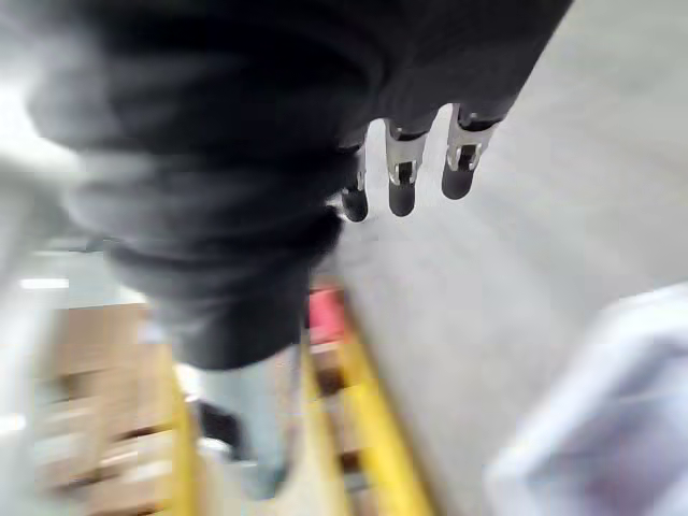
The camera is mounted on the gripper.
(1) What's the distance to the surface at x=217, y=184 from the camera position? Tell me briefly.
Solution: 6cm.
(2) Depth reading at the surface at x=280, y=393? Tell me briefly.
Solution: It's 10cm away.
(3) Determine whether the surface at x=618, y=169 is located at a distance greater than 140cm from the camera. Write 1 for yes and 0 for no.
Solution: 0
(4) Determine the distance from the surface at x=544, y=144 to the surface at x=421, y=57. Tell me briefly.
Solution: That's roughly 87cm.
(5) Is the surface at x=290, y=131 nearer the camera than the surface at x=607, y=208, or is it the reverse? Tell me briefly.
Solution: That's the surface at x=290, y=131.
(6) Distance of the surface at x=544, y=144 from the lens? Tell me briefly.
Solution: I'd estimate 77cm.
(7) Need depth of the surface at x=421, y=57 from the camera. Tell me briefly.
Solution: Its depth is about 7cm.
